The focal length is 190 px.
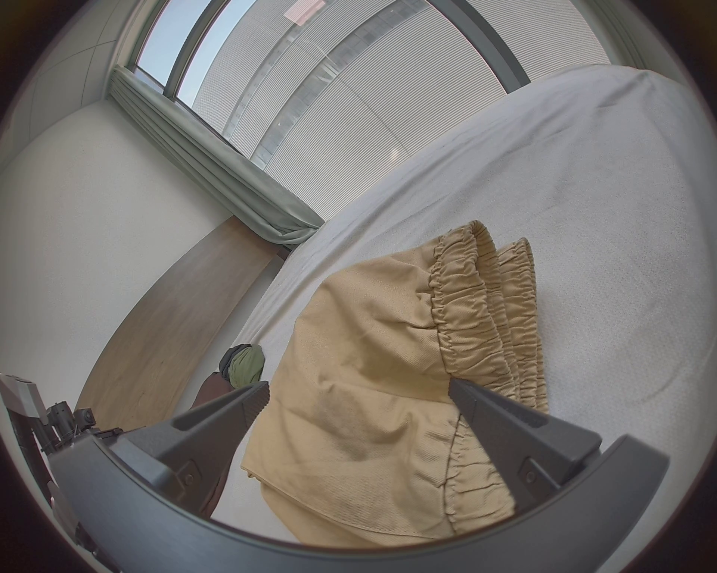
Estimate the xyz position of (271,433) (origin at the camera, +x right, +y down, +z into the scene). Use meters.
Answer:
(-0.070, 0.119, 0.126)

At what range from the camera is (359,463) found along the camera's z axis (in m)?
0.08

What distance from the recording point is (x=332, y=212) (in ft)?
3.80

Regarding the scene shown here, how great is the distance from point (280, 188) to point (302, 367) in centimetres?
116.0

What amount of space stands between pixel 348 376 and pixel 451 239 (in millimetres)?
104

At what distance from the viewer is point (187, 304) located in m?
0.72

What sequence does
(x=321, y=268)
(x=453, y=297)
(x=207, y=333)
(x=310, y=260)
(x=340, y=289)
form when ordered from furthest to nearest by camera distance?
(x=207, y=333), (x=310, y=260), (x=321, y=268), (x=340, y=289), (x=453, y=297)

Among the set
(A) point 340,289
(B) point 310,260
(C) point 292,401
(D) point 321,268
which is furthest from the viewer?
(B) point 310,260

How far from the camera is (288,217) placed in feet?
3.59

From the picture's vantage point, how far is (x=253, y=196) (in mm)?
992

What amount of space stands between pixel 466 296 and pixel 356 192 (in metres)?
1.12

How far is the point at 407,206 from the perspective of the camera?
13.19 inches

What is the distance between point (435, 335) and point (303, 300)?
1.227ft

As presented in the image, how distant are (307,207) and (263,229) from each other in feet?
0.99

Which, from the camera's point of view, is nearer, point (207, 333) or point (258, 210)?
point (207, 333)

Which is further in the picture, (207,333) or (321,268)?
(207,333)

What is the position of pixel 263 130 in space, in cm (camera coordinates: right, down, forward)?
(-54.0, -89.7, 85.1)

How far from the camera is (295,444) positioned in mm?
100

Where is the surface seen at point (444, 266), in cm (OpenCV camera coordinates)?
(4.5, -1.1, 9.5)

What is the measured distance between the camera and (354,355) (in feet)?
0.41

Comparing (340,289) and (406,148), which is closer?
(340,289)

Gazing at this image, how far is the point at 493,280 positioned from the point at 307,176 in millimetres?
1200

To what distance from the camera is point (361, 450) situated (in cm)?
8.4
